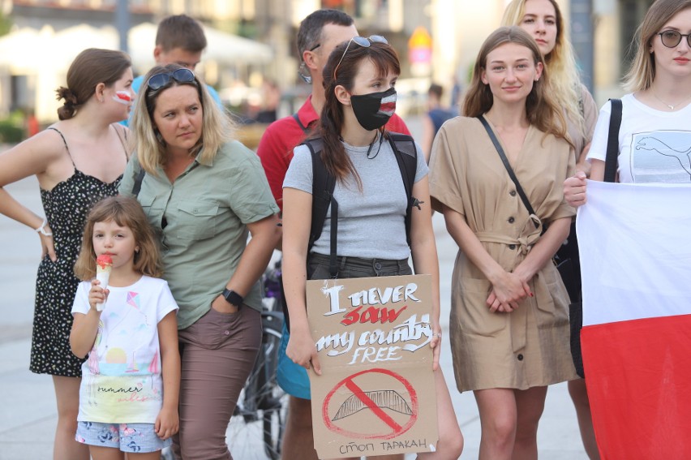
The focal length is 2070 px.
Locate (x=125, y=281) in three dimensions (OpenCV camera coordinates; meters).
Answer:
(-0.83, 0.19, 7.83)

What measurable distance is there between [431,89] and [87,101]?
74.0 ft

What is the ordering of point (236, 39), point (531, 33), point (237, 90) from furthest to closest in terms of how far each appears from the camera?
point (237, 90) → point (236, 39) → point (531, 33)

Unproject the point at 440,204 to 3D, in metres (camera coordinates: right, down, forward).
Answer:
(0.38, -0.10, 8.20)

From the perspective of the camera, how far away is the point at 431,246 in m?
7.57

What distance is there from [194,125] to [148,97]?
210 millimetres

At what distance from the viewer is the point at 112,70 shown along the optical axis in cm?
909

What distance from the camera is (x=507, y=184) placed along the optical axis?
7.99 metres

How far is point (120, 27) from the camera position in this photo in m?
29.0

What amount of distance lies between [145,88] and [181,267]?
696 millimetres

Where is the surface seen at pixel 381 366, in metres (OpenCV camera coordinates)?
(0.12, 0.46, 7.02)

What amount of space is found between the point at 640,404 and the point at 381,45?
60.7 inches

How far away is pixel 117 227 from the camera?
7.75m

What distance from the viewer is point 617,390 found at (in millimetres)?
7156

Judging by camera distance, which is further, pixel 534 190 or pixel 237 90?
pixel 237 90

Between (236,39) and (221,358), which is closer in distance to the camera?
(221,358)

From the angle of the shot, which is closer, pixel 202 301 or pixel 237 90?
pixel 202 301

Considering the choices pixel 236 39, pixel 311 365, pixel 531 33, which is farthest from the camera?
pixel 236 39

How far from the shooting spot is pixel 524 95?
806 cm

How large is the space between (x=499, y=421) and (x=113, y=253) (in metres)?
1.58

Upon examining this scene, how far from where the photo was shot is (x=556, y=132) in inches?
322

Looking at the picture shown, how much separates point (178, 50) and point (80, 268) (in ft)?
12.5

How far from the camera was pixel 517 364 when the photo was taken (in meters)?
7.93
